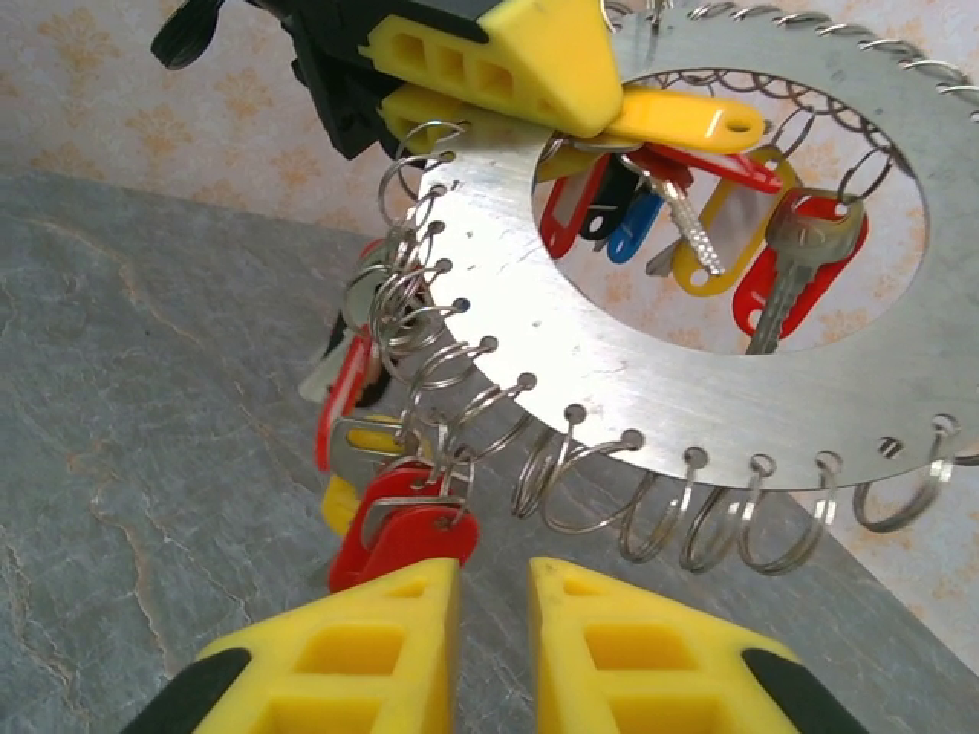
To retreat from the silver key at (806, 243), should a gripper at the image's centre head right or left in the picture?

Left

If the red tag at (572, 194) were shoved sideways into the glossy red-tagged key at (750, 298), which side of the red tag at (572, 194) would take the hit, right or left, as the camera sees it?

Right

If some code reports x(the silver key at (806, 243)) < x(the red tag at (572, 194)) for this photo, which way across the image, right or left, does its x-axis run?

Left

